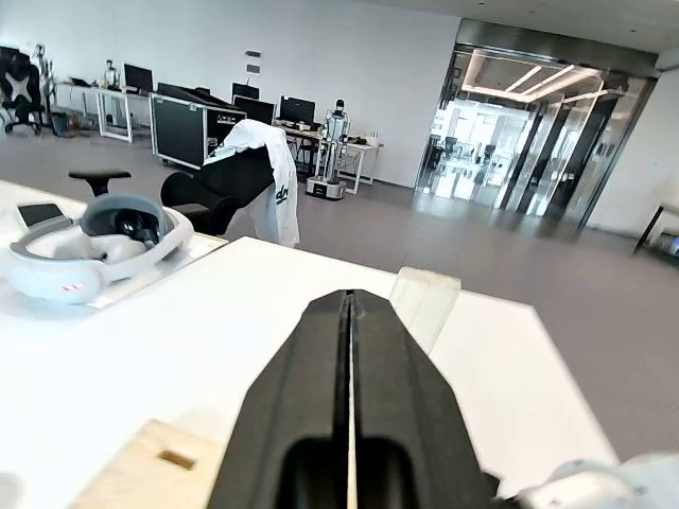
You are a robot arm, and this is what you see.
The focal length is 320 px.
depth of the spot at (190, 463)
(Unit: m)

Looks like 0.29m.

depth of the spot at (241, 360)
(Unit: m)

Looks like 0.41m.

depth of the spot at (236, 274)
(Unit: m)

Looks like 0.58m.

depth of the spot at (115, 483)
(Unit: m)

Looks like 0.26m.

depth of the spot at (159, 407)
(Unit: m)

Looks like 0.33m.

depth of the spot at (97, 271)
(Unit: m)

Looks like 0.45m.

